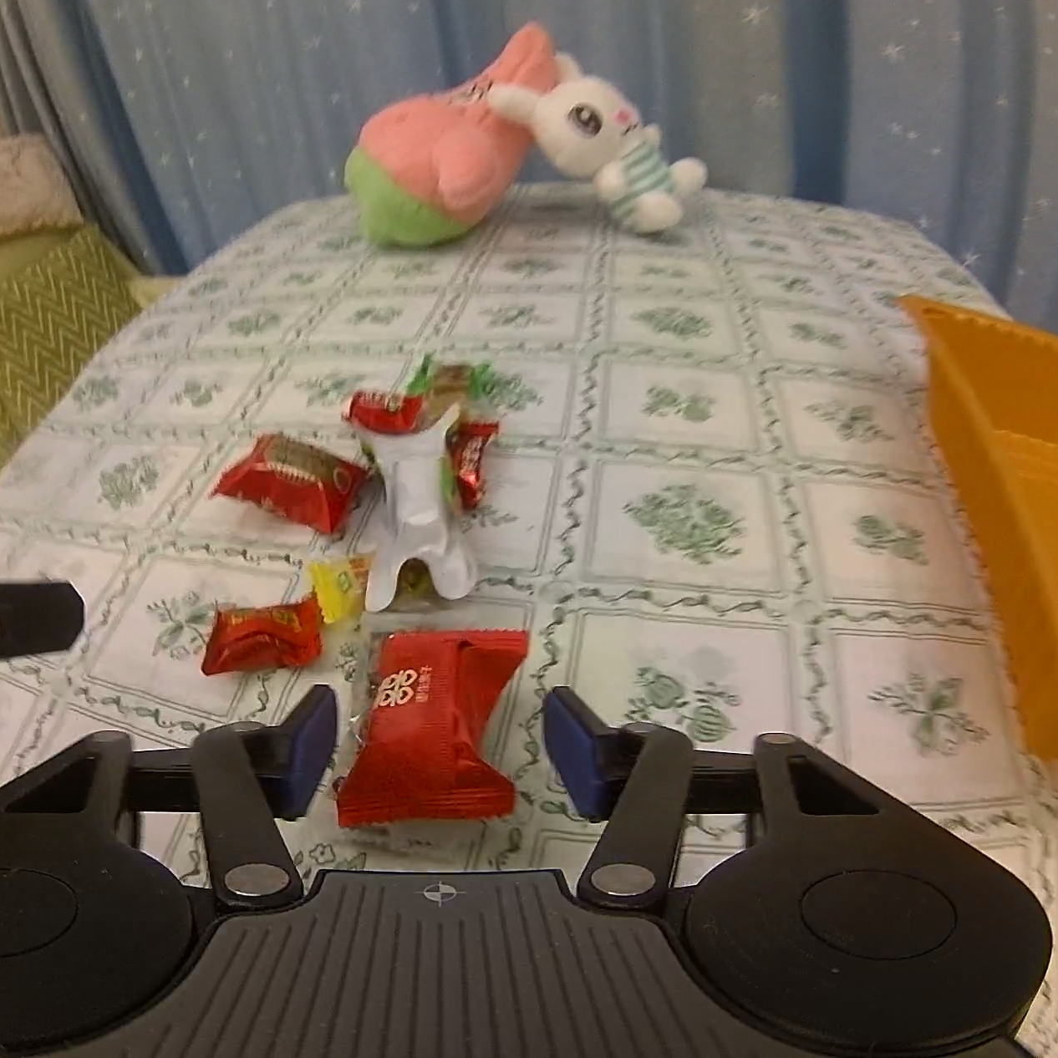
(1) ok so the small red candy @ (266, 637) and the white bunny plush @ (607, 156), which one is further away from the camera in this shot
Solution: white bunny plush
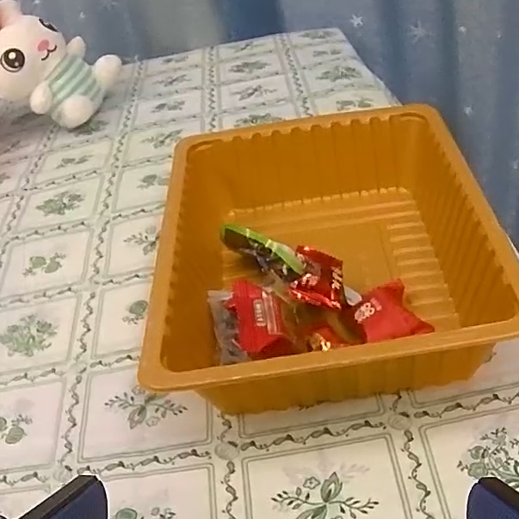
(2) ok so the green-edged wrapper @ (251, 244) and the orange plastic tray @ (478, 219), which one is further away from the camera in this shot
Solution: green-edged wrapper
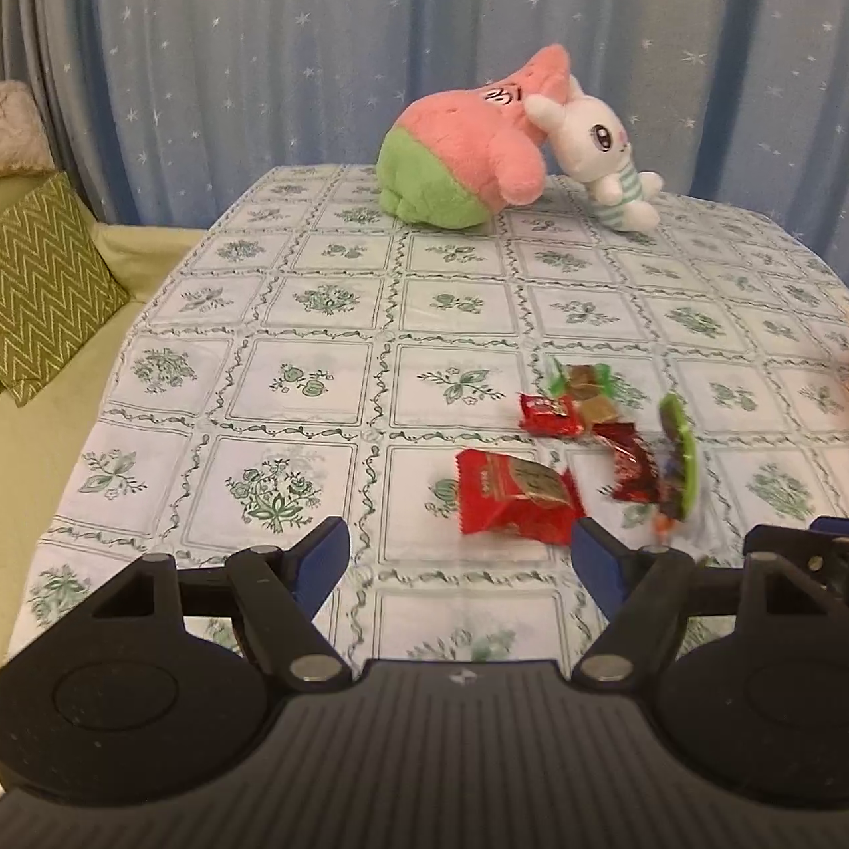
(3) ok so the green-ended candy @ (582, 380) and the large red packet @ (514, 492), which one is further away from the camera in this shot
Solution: green-ended candy
